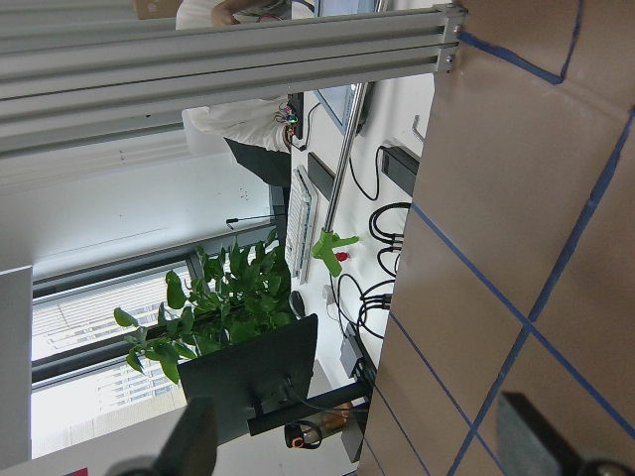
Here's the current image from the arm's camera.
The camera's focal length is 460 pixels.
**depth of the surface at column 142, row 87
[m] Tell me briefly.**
Roughly 0.386 meters.

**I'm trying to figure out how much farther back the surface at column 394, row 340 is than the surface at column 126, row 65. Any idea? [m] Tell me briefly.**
Looks like 0.463 meters.

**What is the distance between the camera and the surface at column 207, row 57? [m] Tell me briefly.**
It's roughly 0.394 meters from the lens.

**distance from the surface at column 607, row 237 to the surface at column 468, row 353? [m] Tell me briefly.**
0.287 meters or so.

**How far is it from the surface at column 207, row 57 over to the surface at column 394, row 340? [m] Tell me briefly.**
About 0.604 meters apart.

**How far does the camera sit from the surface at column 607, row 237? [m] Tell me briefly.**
The camera is 0.392 meters from the surface at column 607, row 237.

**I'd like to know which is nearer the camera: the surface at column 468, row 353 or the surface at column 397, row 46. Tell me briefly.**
The surface at column 397, row 46 is nearer.

